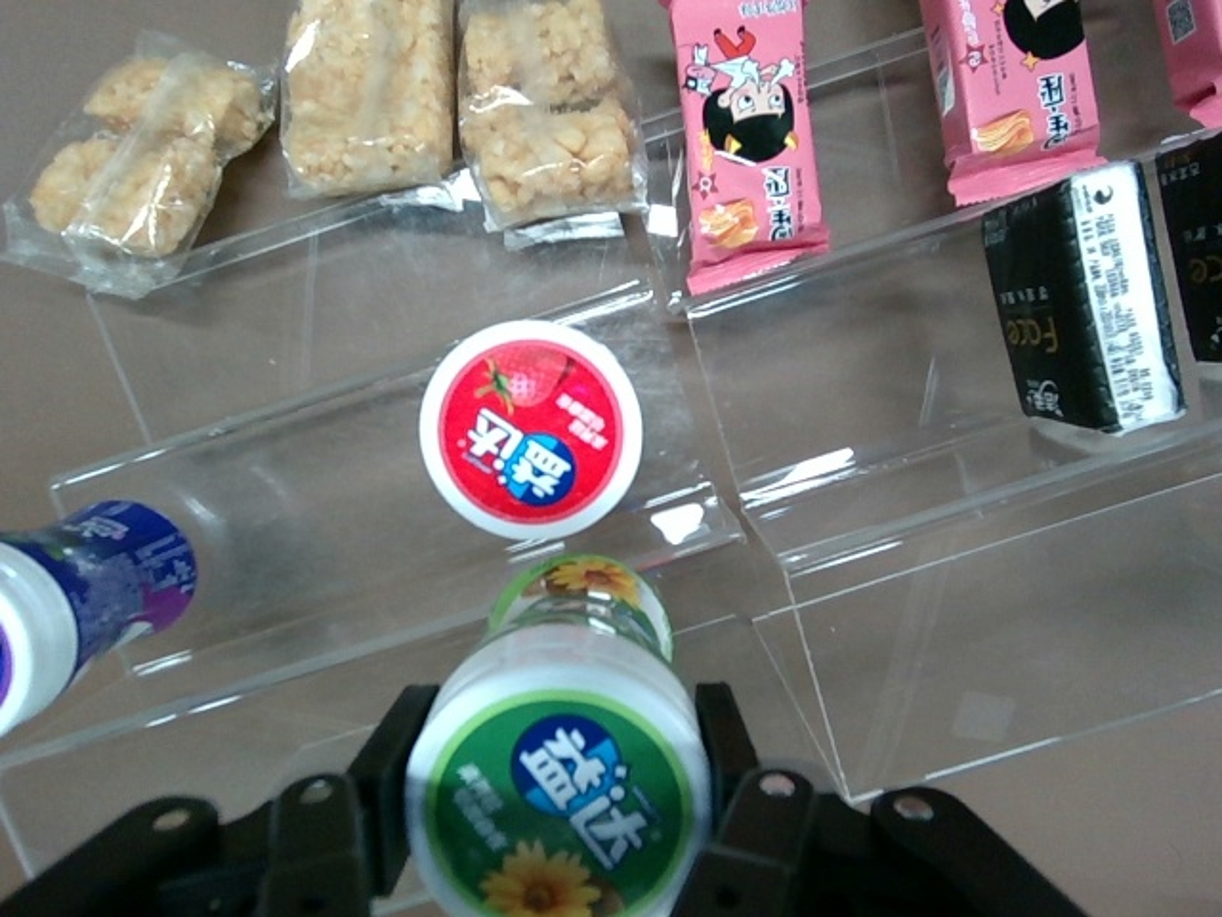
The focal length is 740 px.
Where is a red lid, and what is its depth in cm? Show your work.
Position in the image: (531, 426)
Edge pixels: (419, 416), (640, 444)
Apparent size = √((640 − 419)² + (444 − 416)²) = 223 px
Real size ≈ 5.5 cm
Distance from the camera = focal length × real size / apparent size = 740 × 5.5 / 223 = 18.3 cm
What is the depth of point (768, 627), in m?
0.361
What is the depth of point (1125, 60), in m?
0.329
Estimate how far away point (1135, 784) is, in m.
0.369
